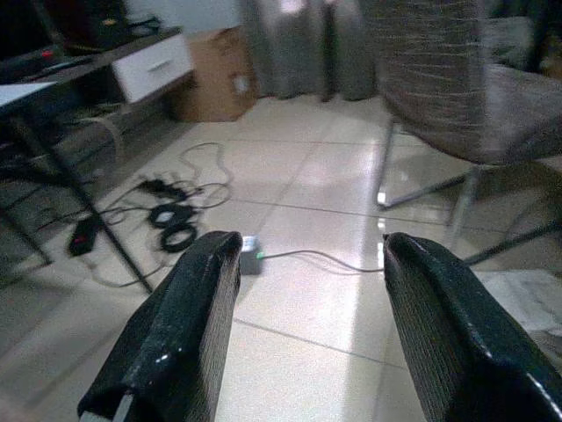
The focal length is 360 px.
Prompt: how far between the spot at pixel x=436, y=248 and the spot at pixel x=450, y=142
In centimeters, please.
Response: 87.3

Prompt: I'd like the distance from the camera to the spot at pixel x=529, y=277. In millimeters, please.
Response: 884

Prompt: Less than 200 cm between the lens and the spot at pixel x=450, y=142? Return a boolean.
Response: true

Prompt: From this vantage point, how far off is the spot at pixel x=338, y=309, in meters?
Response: 1.003

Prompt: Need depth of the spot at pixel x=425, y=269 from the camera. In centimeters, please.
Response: 7.8

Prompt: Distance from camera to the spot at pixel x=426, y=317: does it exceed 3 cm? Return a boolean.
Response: true

